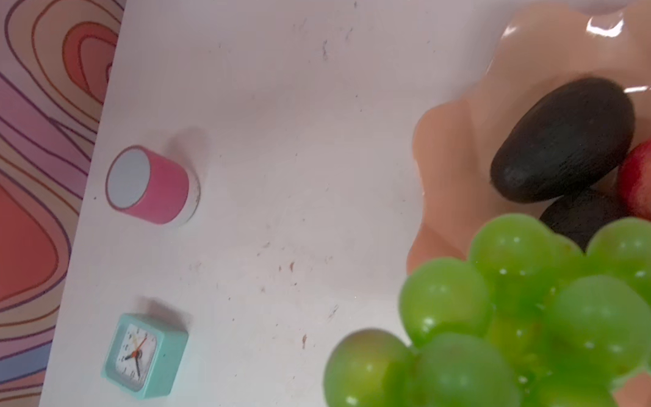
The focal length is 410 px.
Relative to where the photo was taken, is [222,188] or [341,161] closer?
[341,161]

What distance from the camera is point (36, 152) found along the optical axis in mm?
587

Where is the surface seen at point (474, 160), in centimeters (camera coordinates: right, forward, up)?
(11.0, 29.5, 3.0)

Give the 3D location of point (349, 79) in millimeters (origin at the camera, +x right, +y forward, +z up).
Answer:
(26, 410, 109)

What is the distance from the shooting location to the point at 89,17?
651mm

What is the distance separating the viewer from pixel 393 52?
0.393 meters

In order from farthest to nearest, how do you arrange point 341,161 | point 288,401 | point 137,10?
point 137,10 > point 341,161 > point 288,401

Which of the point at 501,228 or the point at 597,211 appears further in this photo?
the point at 597,211

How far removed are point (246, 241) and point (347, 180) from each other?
117mm

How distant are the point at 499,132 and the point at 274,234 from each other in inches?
8.64

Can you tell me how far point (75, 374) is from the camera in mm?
480

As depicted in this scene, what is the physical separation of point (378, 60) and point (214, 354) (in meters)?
0.301

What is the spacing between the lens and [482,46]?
1.149 ft

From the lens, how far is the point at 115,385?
0.407 meters

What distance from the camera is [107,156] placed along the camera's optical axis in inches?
21.95

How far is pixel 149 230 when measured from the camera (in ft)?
1.595

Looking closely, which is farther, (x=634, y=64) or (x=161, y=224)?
(x=161, y=224)

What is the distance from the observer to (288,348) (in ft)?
1.179

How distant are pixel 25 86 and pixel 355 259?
0.476 metres

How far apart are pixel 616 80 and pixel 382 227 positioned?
0.648 feet

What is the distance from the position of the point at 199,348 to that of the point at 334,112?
247mm

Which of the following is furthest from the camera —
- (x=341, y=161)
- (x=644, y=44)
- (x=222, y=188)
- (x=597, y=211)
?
(x=222, y=188)

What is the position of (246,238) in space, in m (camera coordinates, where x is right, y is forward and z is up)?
(-0.073, 0.416, -0.034)
